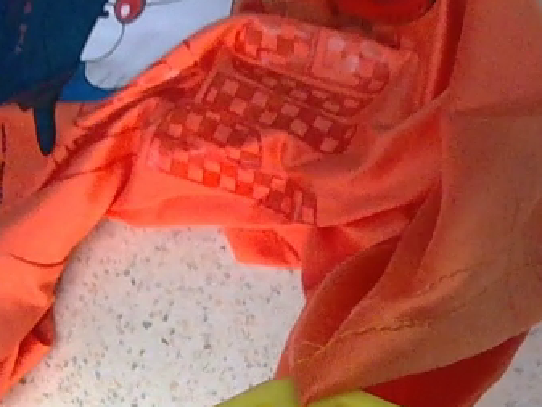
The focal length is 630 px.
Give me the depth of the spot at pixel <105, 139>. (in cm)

27.2 centimeters

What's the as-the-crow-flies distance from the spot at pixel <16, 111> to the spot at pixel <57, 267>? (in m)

0.085 meters

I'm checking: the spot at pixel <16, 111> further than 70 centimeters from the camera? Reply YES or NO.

NO

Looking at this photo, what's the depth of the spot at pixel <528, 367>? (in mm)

224 millimeters

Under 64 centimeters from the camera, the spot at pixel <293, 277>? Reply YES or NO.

YES

